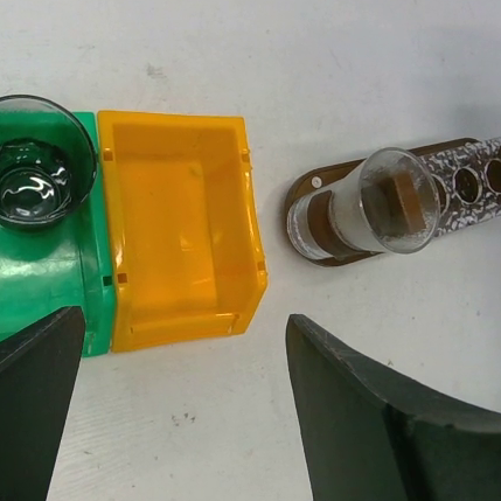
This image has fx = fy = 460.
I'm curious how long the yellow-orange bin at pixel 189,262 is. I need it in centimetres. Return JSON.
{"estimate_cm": 17.7}

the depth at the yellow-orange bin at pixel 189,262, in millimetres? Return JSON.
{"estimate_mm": 423}

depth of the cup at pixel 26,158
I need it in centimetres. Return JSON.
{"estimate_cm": 33.1}

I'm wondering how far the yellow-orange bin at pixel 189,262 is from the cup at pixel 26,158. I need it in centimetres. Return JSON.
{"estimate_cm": 16.6}

